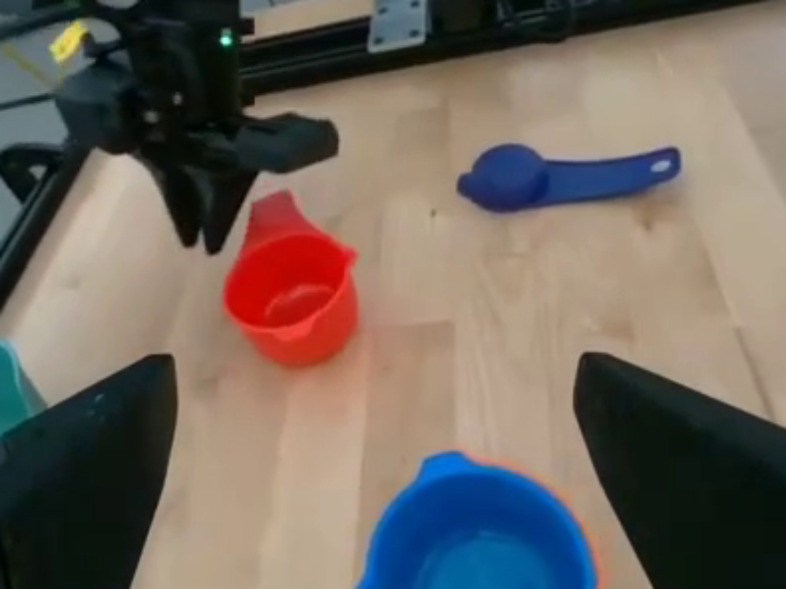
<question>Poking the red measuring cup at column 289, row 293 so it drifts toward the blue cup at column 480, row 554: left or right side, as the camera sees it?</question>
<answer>left</answer>
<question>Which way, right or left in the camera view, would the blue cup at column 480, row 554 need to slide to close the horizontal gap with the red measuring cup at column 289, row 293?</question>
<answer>left</answer>
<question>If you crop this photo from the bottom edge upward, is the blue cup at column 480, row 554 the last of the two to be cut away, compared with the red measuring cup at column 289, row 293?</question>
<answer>no</answer>
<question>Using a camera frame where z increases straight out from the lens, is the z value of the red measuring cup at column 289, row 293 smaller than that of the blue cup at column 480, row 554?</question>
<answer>no</answer>
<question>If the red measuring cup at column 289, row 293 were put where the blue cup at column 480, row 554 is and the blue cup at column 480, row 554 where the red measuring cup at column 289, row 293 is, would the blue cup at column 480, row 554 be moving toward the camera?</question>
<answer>no</answer>
